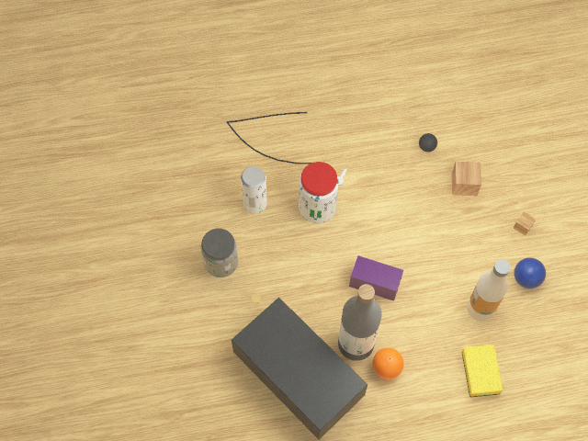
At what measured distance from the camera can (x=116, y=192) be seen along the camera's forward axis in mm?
2178

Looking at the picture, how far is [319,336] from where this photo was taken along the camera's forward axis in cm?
203.7

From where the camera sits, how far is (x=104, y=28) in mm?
2369

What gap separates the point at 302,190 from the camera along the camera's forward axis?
6.693 ft

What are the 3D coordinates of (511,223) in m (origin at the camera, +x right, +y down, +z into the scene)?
(0.482, 0.007, 2.150)

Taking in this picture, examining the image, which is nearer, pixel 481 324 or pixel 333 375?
pixel 333 375

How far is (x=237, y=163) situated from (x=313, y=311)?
0.40 m

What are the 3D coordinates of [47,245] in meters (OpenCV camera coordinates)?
(-0.541, 0.055, 2.122)

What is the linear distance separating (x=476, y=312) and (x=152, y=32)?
3.395ft

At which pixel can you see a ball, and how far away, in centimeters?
(529, 273), 203.2 centimeters

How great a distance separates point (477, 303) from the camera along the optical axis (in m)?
1.99

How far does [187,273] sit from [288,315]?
10.46 inches

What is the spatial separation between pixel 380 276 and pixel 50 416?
73.6 cm

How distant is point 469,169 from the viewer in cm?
214.4

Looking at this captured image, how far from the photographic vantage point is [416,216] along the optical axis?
2157mm

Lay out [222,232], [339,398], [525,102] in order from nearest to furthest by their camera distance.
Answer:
[339,398] → [222,232] → [525,102]

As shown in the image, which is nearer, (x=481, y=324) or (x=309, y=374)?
(x=309, y=374)

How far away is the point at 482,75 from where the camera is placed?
2.31 metres
